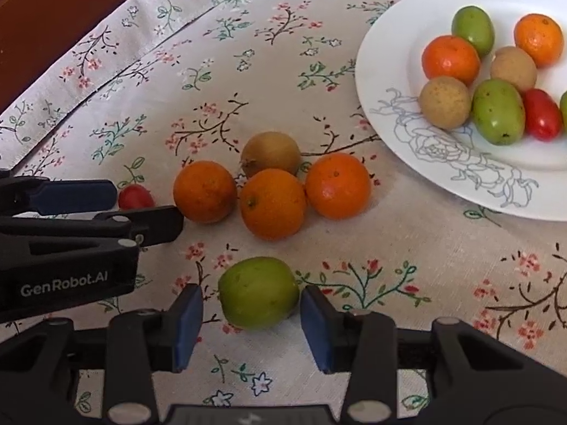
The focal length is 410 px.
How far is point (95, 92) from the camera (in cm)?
34.5
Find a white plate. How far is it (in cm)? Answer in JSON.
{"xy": [528, 179], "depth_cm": 15.7}
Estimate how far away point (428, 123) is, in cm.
19.6
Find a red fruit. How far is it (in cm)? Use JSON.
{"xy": [131, 194], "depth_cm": 22.6}
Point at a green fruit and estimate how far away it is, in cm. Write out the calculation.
Position in the image: (258, 293)
Edges: (222, 305), (295, 280)
Apparent size = sqrt((295 - 222)**2 + (305 - 280)**2) = 77 px
True size ~ 3.1 cm
Distance = focal length * true size / apparent size = 410 * 3.1 / 77 = 16.5 cm
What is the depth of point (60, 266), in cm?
11.9
